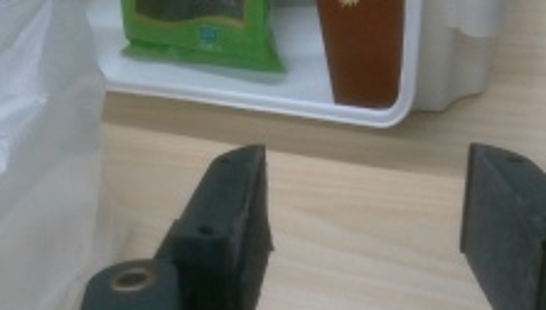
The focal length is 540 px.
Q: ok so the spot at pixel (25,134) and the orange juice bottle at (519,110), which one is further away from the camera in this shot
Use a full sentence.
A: I can't spot any orange juice bottle.
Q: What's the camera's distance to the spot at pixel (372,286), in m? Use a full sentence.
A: The camera's distance to the spot at pixel (372,286) comes out to 0.201m.
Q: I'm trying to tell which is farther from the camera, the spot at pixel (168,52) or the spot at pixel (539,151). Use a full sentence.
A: Out of the spot at pixel (168,52) and the spot at pixel (539,151), the one further from the camera is the spot at pixel (168,52).
